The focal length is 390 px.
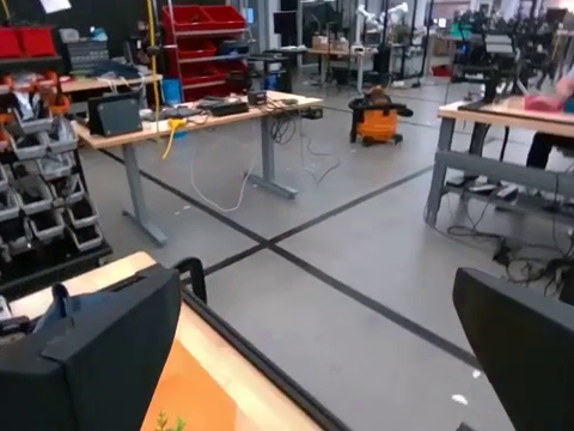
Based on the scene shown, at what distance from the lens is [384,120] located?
14.790 ft

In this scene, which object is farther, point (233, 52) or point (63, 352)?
point (233, 52)

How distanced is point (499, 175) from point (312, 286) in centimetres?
126.8

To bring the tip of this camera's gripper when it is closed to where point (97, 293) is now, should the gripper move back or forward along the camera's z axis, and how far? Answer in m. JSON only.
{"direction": "forward", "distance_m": 0.656}

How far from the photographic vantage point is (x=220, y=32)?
5475mm

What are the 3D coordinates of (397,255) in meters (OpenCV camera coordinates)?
(0.711, 0.258, 2.499)

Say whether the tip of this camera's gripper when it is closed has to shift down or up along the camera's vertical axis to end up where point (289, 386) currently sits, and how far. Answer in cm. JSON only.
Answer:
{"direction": "down", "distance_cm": 24.4}

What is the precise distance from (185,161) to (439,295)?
3.096 m

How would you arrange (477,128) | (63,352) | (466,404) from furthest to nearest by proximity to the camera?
(477,128), (466,404), (63,352)

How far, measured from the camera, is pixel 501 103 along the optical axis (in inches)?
82.87

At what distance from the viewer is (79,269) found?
91.00 inches

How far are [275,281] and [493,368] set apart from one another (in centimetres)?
222.4

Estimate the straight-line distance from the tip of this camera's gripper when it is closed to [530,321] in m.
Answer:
0.052

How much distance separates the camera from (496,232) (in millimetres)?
2657

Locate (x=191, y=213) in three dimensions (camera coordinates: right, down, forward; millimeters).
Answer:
(-770, -15, 3103)

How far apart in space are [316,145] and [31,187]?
315.2cm

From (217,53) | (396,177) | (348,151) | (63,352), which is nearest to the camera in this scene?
(63,352)

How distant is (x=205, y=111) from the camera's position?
108.51 inches

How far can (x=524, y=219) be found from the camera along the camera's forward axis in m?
2.798

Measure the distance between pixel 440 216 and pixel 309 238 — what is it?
1039mm

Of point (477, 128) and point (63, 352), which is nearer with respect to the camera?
point (63, 352)

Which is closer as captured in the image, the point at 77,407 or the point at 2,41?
the point at 77,407

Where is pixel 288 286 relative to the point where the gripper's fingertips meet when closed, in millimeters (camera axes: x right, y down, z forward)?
(1, 392, 2123)

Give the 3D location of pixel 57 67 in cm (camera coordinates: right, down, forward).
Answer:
(-122.5, -79.0, 202.2)

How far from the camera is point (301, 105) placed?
3.028 metres

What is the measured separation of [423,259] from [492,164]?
690 mm

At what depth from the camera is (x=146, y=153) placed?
4528 millimetres
